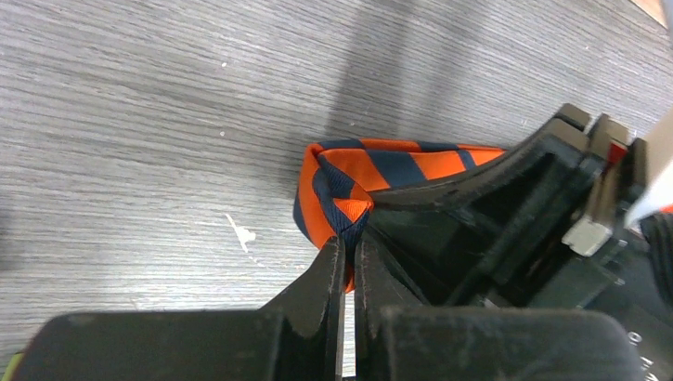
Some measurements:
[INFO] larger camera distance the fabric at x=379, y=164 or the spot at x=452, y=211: the fabric at x=379, y=164
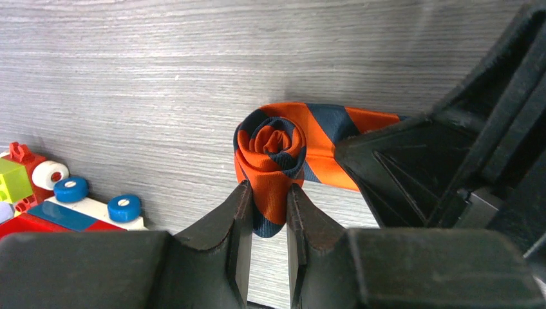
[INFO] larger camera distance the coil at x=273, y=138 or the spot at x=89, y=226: the spot at x=89, y=226
